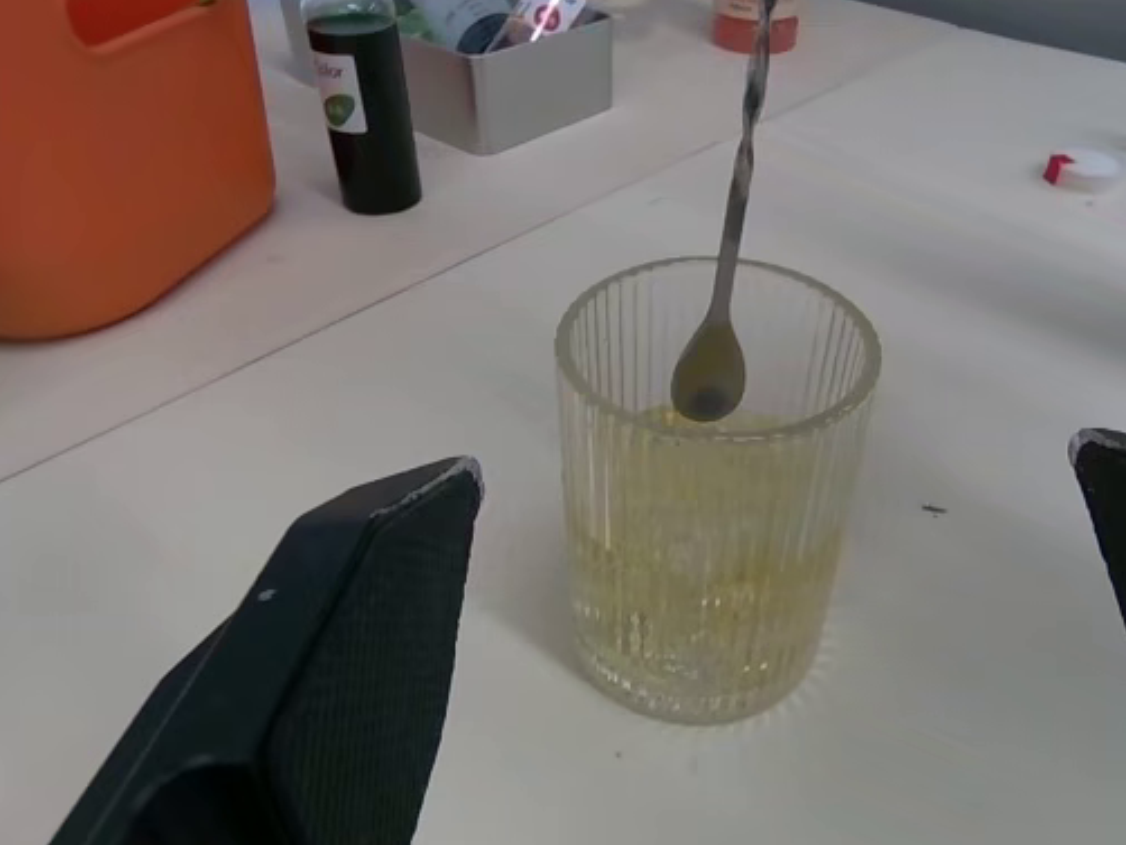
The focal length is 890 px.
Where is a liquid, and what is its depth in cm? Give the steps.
Position in the image: (375, 162)
Endpoints: (350, 17), (383, 211)
Apparent size = √((383 − 350)² + (211 − 17)²) = 197 px
Real size ≈ 8.6 cm
Distance = focal length × real size ÷ apparent size = 890 × 8.6 ÷ 197 = 38.9 cm
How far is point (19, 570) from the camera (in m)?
0.248
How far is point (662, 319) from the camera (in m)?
0.219
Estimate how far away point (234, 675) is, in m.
0.060
